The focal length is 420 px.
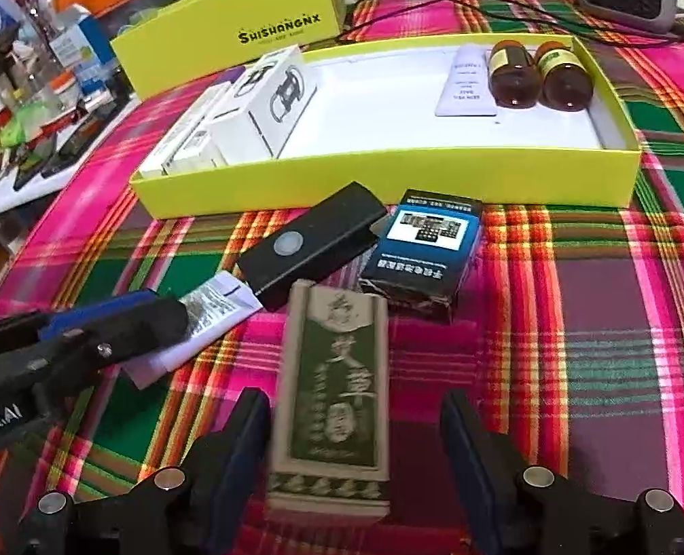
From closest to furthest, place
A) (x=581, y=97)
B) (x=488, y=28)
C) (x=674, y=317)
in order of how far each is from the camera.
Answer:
(x=674, y=317) < (x=581, y=97) < (x=488, y=28)

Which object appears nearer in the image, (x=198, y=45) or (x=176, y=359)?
(x=176, y=359)

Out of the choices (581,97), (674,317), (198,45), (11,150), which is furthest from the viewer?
(11,150)

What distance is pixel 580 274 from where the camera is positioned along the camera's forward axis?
0.499ft

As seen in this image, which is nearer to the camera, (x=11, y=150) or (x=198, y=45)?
(x=198, y=45)

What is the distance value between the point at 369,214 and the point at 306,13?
1.129 feet

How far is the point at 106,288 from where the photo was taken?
0.764 feet

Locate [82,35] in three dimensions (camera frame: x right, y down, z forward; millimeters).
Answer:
(-430, -398, 506)

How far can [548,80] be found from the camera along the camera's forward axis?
20.9 cm

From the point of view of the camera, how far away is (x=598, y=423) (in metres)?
0.12

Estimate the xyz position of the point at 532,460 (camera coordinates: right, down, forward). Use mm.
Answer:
(60, 58, 114)

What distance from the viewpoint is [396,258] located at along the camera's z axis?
0.525 ft

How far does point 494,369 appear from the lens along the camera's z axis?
0.14 m

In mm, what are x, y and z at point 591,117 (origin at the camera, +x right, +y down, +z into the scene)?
(153, -100, 212)

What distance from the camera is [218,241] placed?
22.7 centimetres

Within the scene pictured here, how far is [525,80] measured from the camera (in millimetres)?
215

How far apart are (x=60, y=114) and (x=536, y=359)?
2.620 feet

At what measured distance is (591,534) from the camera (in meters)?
0.06

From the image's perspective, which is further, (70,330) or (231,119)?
(231,119)

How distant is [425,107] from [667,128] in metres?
0.16

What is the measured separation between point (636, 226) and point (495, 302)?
0.08 metres

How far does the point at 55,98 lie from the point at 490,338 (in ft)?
2.65

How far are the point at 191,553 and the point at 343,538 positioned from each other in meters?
0.07
